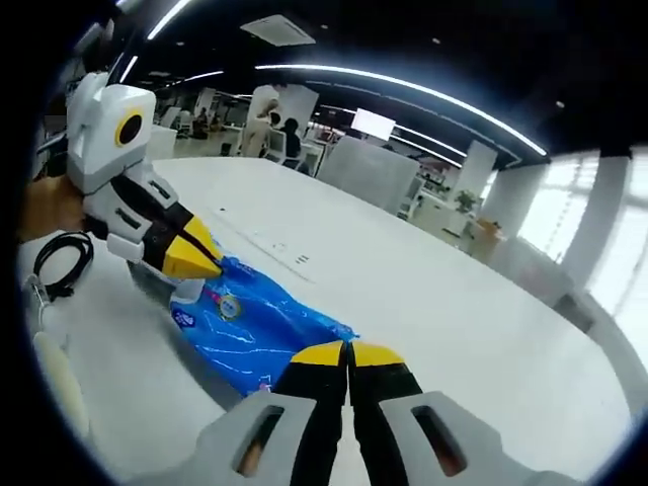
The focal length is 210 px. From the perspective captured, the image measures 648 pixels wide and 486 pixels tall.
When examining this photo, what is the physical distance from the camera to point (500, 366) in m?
0.22

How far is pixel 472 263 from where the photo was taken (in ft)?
2.05

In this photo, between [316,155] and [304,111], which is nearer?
[316,155]

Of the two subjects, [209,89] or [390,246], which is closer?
[390,246]

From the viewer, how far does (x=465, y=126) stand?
354.4 cm

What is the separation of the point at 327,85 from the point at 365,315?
5.00 m

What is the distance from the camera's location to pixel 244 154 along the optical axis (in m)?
2.85

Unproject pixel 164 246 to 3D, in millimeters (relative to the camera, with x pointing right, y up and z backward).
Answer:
(-119, 0, -106)

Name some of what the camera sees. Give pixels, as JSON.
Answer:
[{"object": "coiled black cable", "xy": [59, 265]}]

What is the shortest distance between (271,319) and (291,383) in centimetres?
7.1

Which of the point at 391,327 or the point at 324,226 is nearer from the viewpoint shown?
the point at 391,327

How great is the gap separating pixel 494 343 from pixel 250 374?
35.6 centimetres

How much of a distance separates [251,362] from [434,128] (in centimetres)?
517.6

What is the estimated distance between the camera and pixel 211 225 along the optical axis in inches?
11.28

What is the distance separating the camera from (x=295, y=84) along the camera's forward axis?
364.2 cm

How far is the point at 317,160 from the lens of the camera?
136.67 inches

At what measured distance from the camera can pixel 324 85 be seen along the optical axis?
3.71 metres

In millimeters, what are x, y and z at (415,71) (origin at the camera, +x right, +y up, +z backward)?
(1125, 2756, -2392)
